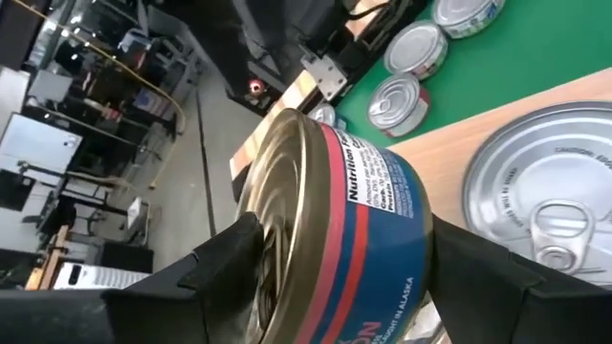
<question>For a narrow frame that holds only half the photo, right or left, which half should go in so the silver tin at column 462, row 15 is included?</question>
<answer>right</answer>
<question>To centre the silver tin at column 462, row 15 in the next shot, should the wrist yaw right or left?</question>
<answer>right</answer>
